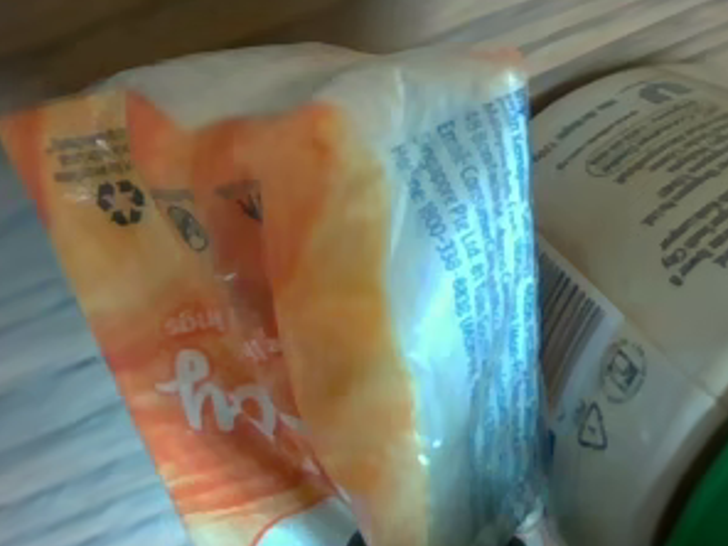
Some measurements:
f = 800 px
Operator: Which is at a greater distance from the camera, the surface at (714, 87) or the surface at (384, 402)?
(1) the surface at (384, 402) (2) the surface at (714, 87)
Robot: 2
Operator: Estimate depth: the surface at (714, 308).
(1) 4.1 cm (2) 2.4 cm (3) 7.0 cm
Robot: 3
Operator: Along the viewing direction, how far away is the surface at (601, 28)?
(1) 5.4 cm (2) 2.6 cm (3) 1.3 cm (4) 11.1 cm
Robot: 4
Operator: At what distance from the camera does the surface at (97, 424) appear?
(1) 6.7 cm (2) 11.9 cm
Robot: 2
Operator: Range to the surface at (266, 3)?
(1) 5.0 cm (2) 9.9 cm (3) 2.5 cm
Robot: 2
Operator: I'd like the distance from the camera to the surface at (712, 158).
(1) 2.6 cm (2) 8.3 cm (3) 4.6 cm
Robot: 2
